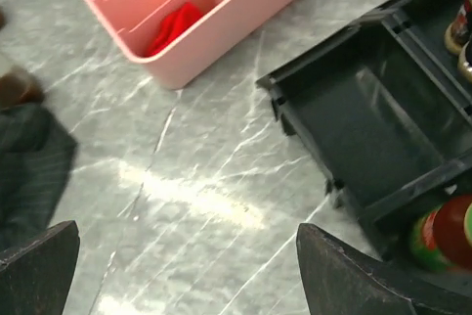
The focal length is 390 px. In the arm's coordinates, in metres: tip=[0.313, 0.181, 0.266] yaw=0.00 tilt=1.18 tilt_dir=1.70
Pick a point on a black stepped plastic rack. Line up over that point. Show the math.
Black stepped plastic rack: at (348, 127)
Going straight down, the gripper lands at: (273, 271)
Offset right in the image ≈ 0.084 m
Offset up in the image ≈ 0.141 m
Image right, in the arm's axes = (cos(yaw), sin(yaw)) = (cos(0.00), sin(0.00)) = (1.000, 0.000)
Image up, in the arm's axes = (-sin(yaw), cos(yaw)) = (0.000, 1.000)
Move = offset right * image right + offset up * image up = 0.084 * (1.000, 0.000) + 0.141 * (0.000, 1.000) = (0.084, 0.141) m
New position = tip + move = (0.313, 0.181) + (0.084, 0.141) = (0.397, 0.322) m
Distance to move = sqrt(0.084^2 + 0.141^2) = 0.164 m
Lined up before moving (within 0.02 m)? 0.164 >= 0.02, so no
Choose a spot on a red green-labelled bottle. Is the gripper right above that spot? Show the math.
Red green-labelled bottle: at (455, 230)
Going straight down, the gripper lands at: (273, 271)
Offset right in the image ≈ 0.130 m
Offset up in the image ≈ 0.015 m
Image right, in the arm's axes = (cos(yaw), sin(yaw)) = (cos(0.00), sin(0.00)) = (1.000, 0.000)
Image up, in the arm's axes = (-sin(yaw), cos(yaw)) = (0.000, 1.000)
Move = offset right * image right + offset up * image up = 0.130 * (1.000, 0.000) + 0.015 * (0.000, 1.000) = (0.130, 0.015) m
New position = tip + move = (0.313, 0.181) + (0.130, 0.015) = (0.443, 0.196) m
Distance to move = sqrt(0.130^2 + 0.015^2) = 0.131 m
Lined up (within 0.02 m)? 0.131 >= 0.02, so no
